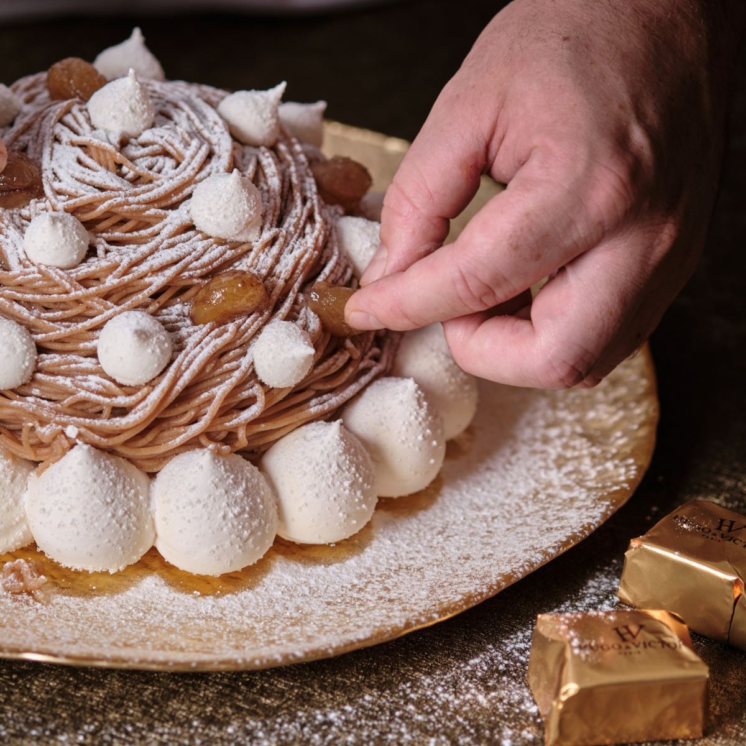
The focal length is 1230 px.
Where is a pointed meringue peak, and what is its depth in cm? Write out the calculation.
Pixel: (129, 59)
Edges: (94, 59), (160, 63)
Size in the image = sqrt((160 - 94)^2 + (63 - 59)^2) = 66 px
Actual size: about 2.6 cm
Distance from the camera = focal length * actual size / size in the image = 1230 * 2.6 / 66 = 48.5 cm
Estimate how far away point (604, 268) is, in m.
0.40
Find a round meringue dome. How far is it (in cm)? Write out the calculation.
Pixel: (212, 512)
Edges: (163, 469), (261, 556)
Size in the image = sqrt((261 - 163)^2 + (556 - 469)^2) = 131 px
Actual size: about 4.3 cm
Distance from the camera = focal length * actual size / size in the image = 1230 * 4.3 / 131 = 40.4 cm
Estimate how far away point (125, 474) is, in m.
0.41
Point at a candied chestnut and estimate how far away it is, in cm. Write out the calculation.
Pixel: (229, 298)
Edges: (189, 313), (263, 286)
Size in the image = sqrt((263 - 189)^2 + (313 - 286)^2) = 79 px
Actual size: about 2.7 cm
Distance from the camera = focal length * actual size / size in the image = 1230 * 2.7 / 79 = 42.0 cm
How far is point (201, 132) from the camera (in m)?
0.45
